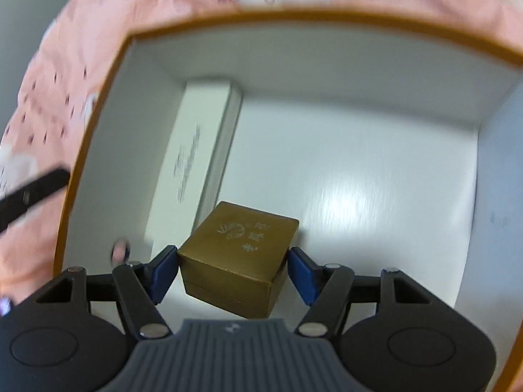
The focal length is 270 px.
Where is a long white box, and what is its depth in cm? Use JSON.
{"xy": [192, 158], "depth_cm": 22.8}
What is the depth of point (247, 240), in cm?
13.3
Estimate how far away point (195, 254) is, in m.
0.126
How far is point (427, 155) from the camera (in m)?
0.174
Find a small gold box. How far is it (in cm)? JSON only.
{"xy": [238, 245], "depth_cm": 13.0}
